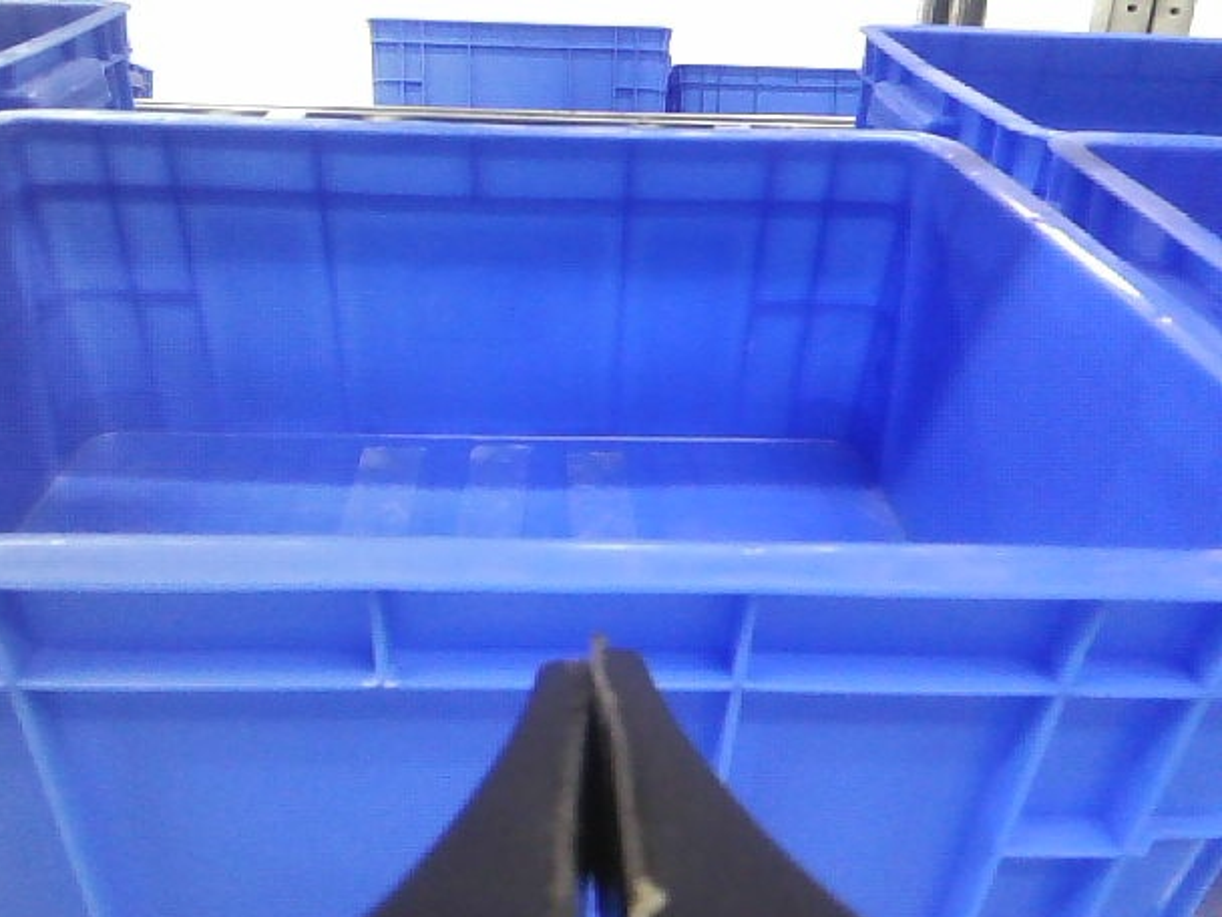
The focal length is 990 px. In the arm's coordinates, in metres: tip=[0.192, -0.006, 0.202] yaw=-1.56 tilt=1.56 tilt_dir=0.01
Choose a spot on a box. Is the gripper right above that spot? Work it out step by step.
Box: at (340, 566)
Going straight down, the gripper lands at: (595, 839)
Gap right in the picture ≈ -0.044 m
Gap up in the picture ≈ 0.059 m
Picture right, in the arm's axes = (cos(yaw), sin(yaw)) = (cos(-1.56), sin(-1.56)) = (0.011, -1.000)
Picture up, in the arm's axes = (-sin(yaw), cos(yaw)) = (1.000, 0.011)
Move = gap right · picture right + gap up · picture up = -0.044 · (0.011, -1.000) + 0.059 · (1.000, 0.011) = (0.059, 0.045) m
Target = tip + move = (0.192, -0.006) + (0.059, 0.045) = (0.251, 0.039) m
Distance to move = √(0.059² + 0.045²) = 0.074 m
Lined up (within 0.02 m)? 0.074 ≥ 0.02, so no
